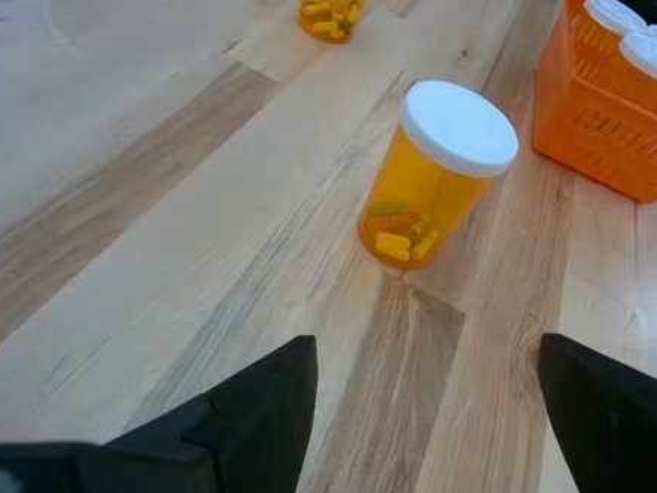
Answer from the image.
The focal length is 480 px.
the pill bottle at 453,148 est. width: 3.9 cm
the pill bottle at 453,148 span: 7.6 cm
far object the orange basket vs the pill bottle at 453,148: The orange basket
